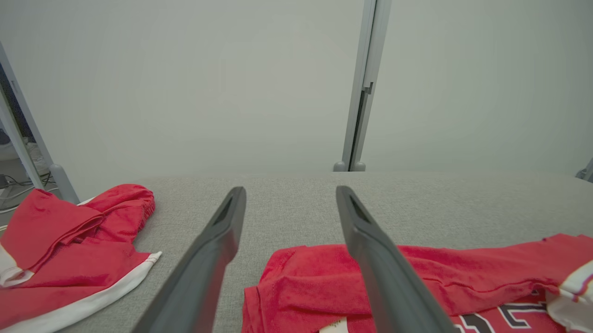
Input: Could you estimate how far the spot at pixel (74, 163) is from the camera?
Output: Around 72.1cm
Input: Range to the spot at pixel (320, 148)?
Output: Around 76.8cm
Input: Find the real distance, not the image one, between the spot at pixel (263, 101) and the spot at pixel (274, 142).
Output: Around 13.3cm
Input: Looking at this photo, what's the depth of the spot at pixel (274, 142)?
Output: Around 74.2cm
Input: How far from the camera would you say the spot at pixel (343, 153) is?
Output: Around 78.6cm
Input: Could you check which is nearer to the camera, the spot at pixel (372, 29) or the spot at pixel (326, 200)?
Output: The spot at pixel (326, 200)
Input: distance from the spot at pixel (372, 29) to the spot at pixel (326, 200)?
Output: Around 54.0cm
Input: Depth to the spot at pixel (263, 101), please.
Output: Around 67.7cm
